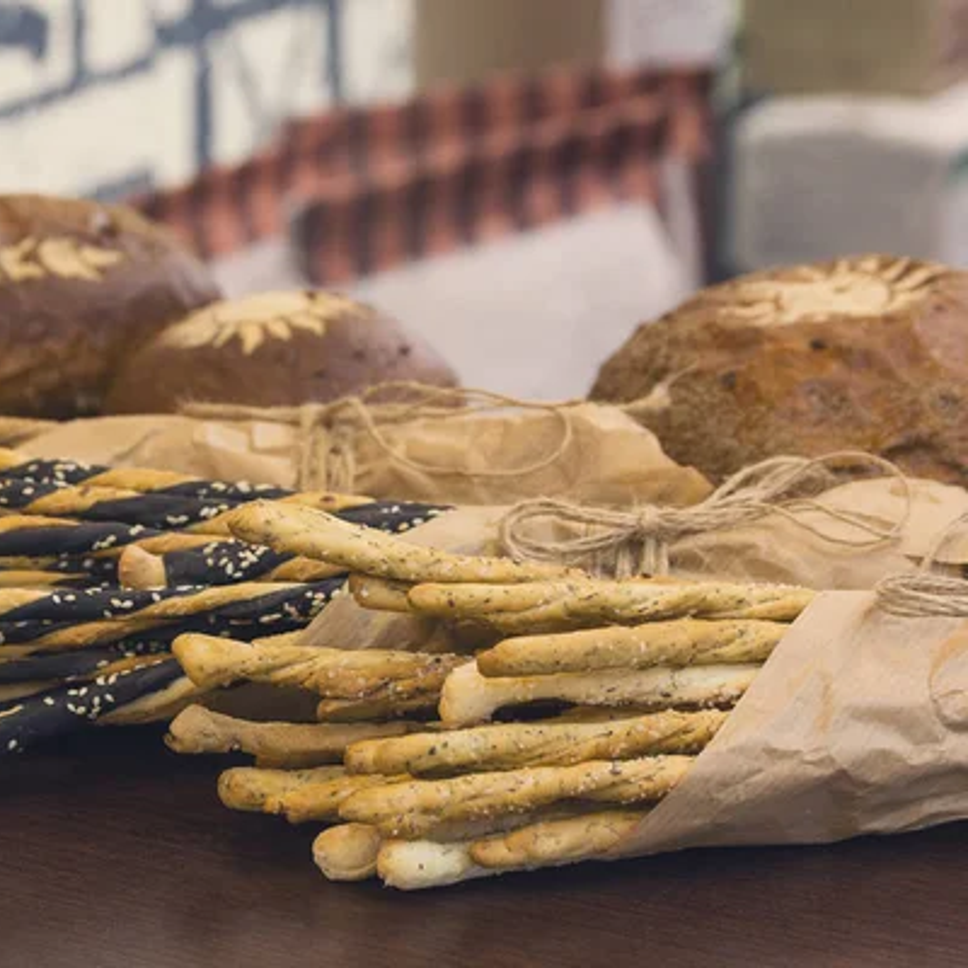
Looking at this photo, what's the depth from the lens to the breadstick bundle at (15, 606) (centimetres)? ~89.9 cm
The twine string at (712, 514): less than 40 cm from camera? no
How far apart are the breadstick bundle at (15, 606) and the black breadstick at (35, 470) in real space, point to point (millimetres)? ~81 mm
